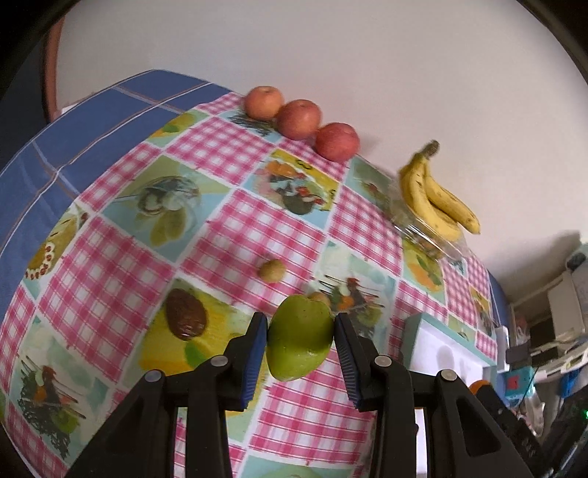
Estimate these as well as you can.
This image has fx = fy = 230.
What is the depth value of the spot at pixel (235, 378)? approx. 68mm
What is the depth value of the spot at pixel (206, 175)? approx. 247mm
What is the depth value of the green fruit seen at (298, 338)? approx. 103mm
